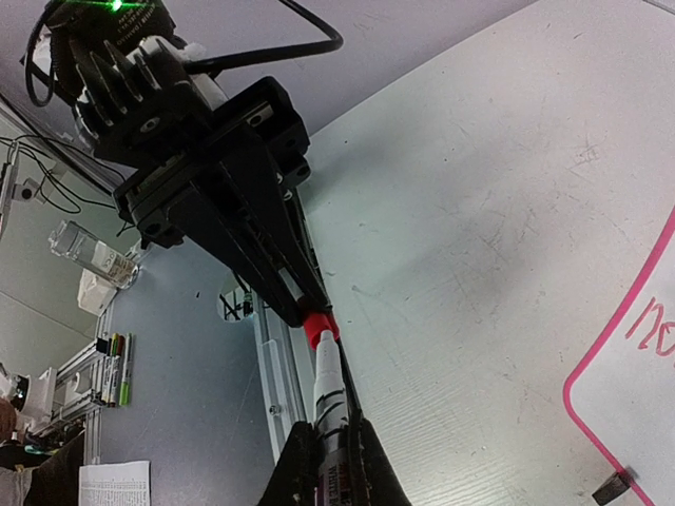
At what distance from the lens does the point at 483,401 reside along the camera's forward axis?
269 mm

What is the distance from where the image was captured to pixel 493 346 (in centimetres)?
28.8

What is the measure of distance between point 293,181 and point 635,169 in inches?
13.56

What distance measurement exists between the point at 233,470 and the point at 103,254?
551 millimetres

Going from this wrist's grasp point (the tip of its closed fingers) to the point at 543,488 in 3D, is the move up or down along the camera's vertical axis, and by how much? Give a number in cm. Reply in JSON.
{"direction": "down", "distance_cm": 12.9}

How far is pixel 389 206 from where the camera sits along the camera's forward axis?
1.436ft

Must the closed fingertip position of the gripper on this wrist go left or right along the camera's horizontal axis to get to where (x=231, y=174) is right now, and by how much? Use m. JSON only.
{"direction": "left", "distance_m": 0.045}

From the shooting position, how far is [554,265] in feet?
0.949

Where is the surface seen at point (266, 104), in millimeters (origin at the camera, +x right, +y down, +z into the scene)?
(-30, -71, 163)

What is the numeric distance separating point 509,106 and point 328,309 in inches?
15.85

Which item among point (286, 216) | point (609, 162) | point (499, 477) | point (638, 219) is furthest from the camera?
point (609, 162)

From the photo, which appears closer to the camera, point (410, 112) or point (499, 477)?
point (499, 477)

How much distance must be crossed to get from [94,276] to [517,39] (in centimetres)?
97.5

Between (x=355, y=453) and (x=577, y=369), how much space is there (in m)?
0.198

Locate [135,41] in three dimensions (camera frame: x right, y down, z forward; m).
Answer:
(-0.096, -0.105, 0.141)

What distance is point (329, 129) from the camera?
0.601 meters

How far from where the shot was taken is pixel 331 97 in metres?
0.597

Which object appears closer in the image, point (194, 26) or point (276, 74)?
point (194, 26)

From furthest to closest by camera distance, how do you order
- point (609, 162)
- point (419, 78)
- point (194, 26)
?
point (419, 78) > point (194, 26) > point (609, 162)

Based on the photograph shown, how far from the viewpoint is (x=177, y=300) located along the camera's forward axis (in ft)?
1.917

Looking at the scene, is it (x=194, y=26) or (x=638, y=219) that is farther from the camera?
(x=194, y=26)

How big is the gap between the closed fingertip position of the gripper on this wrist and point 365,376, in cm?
26.1

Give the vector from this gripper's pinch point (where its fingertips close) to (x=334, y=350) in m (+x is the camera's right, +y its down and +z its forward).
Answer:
(0.000, -0.016, 0.034)

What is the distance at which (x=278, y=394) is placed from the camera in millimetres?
370

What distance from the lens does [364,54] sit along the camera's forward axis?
21.64 inches

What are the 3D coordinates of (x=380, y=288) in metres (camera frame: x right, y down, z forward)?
(0.055, 0.038, 0.387)

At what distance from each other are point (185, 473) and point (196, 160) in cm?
42.4
